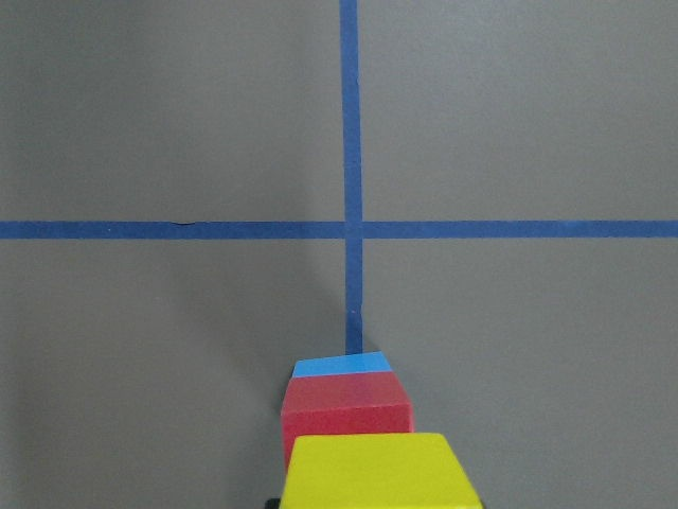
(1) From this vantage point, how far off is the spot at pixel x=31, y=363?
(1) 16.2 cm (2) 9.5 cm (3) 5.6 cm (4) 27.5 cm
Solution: (4)
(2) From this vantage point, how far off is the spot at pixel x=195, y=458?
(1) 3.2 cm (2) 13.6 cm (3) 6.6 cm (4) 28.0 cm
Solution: (4)
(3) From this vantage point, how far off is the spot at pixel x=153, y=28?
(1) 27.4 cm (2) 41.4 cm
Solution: (1)
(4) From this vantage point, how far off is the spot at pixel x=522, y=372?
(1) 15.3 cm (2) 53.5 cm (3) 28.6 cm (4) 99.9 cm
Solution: (3)
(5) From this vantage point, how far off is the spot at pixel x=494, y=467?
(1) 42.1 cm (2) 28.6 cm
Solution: (2)
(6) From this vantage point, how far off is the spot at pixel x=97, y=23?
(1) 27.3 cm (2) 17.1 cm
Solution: (1)
